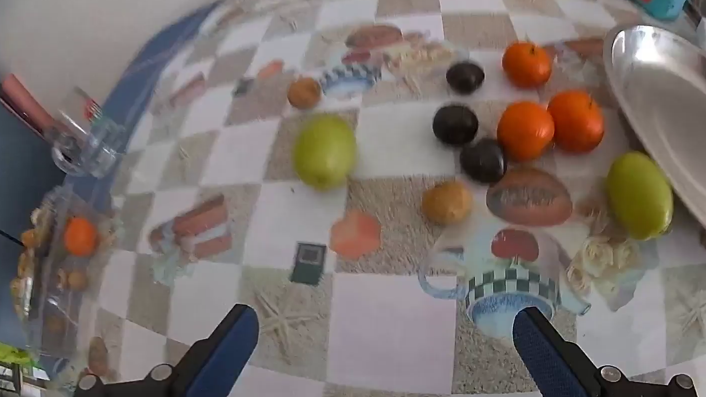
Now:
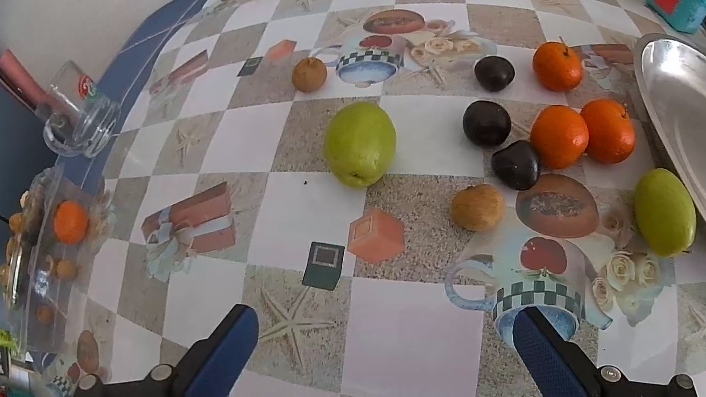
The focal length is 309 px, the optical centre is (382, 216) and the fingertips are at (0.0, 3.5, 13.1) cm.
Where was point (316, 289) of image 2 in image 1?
[303, 285]
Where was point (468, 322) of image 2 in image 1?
[442, 310]
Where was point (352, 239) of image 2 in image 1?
[333, 238]
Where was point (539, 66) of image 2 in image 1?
[508, 66]
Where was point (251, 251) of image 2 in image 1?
[245, 254]
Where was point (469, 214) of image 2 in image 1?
[436, 208]
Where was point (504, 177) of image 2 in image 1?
[472, 173]
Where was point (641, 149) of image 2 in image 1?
[615, 136]
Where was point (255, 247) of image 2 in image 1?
[249, 250]
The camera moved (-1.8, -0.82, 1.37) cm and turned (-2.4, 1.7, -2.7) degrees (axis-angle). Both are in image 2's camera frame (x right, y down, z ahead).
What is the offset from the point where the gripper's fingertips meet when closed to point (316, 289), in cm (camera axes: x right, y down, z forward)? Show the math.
In image 1: (303, 285)
Lens distortion: too large to triangulate
Estimated depth ~ 15.7 cm
Right of the camera ~ -3.5 cm
Down from the camera ~ 3.8 cm
Offset = (right, down, depth) - fingertips = (-3.5, 3.8, 15.7) - (0.0, 3.5, 13.1) = (-3.5, 0.3, 2.6) cm
Would closing now pinch that exact spot? no
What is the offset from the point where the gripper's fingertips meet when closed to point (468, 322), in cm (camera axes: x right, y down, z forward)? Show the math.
In image 1: (442, 310)
Lens distortion: too large to triangulate
Estimated depth ~ 13.9 cm
Right of the camera ~ 4.1 cm
Down from the camera ~ 5.1 cm
Offset = (right, down, depth) - fingertips = (4.1, 5.1, 13.9) - (0.0, 3.5, 13.1) = (4.1, 1.6, 0.8) cm
Would closing now pinch that exact spot? maybe
